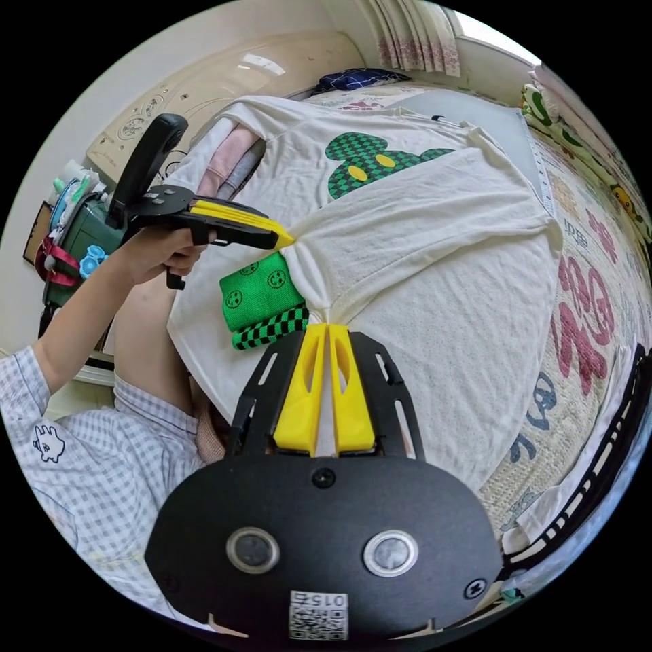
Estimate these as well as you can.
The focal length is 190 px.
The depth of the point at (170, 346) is 17.8 in.
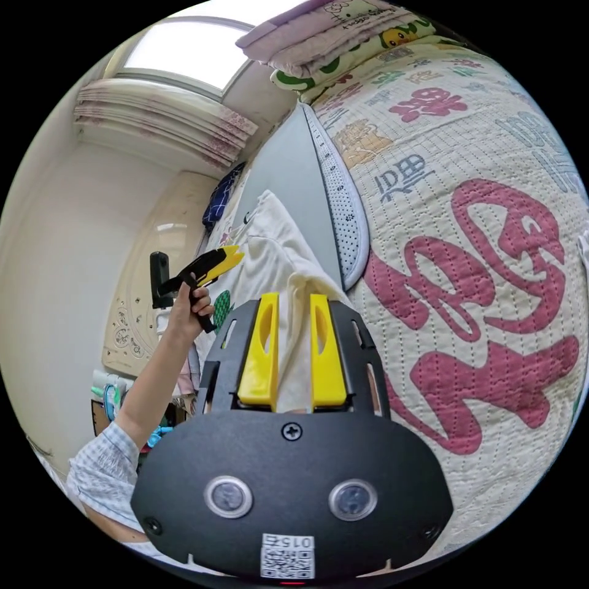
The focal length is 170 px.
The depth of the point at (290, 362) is 10.4 in.
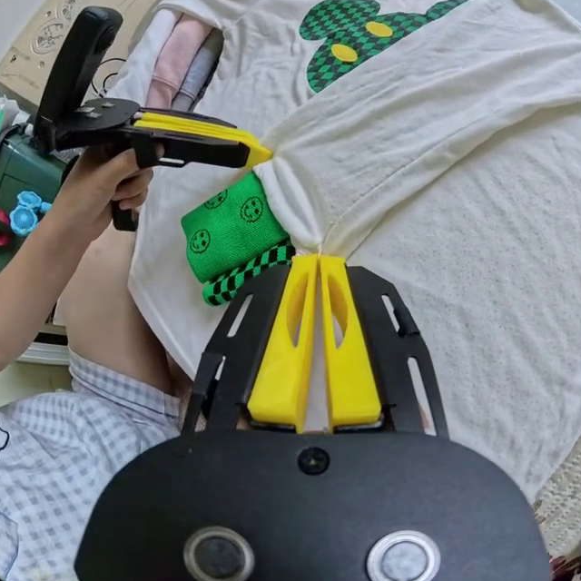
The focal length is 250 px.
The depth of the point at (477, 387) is 6.8 in.
